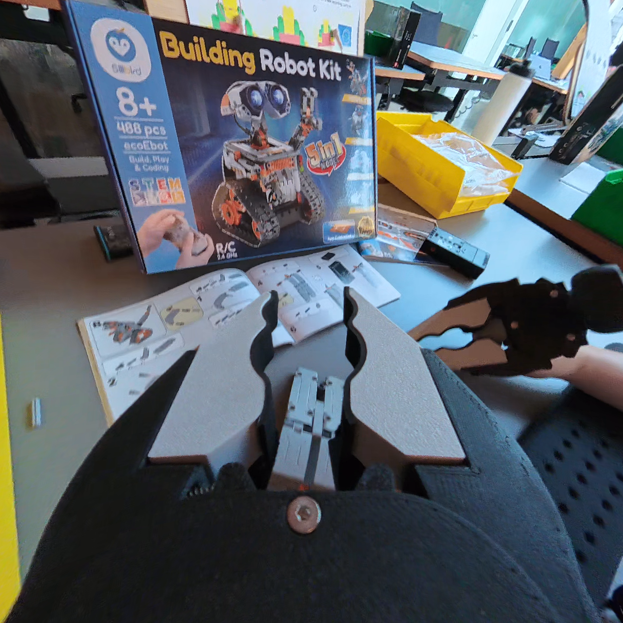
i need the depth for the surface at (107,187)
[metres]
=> 0.432 metres
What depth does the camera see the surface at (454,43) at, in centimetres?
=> 472.1 centimetres
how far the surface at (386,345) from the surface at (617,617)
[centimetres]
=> 35.2 centimetres
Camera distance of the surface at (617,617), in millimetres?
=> 224 millimetres
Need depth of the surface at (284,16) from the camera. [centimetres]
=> 37.9 centimetres
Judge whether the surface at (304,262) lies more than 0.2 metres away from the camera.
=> Yes
